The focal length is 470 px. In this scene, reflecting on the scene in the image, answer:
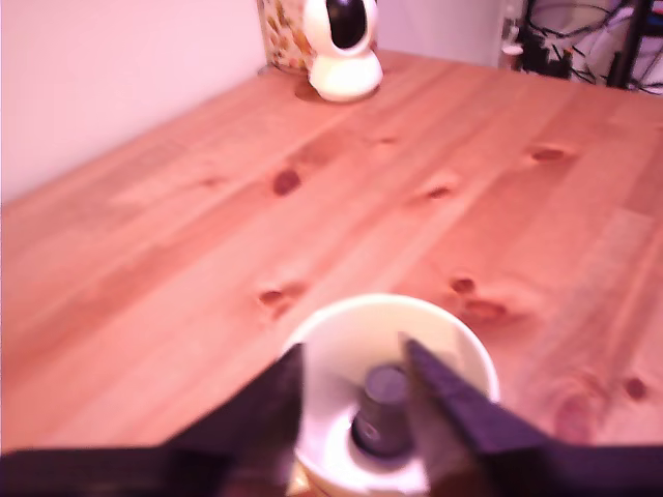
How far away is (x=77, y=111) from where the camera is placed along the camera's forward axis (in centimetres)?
48.4

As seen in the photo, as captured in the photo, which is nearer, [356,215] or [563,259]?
[563,259]

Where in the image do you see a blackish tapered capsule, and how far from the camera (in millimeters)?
(384, 409), 200 millimeters

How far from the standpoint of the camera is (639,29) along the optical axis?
99.4 centimetres

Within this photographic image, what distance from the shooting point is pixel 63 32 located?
17.67 inches

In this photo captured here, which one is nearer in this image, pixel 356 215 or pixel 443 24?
pixel 356 215

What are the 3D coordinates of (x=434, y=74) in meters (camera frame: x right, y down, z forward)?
(0.120, -0.216, 0.567)

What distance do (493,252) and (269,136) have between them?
0.278 meters

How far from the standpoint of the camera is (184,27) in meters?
0.545

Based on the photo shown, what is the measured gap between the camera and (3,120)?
1.423 feet

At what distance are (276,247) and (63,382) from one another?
0.537ft

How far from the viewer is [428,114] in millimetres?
495

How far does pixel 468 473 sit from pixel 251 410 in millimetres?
40

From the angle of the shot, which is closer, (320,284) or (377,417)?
(377,417)

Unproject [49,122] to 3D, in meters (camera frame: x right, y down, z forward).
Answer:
(-0.284, -0.129, 0.467)

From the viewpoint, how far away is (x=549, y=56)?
116.2cm

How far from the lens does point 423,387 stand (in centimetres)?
10.2

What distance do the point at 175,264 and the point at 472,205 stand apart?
0.237 meters
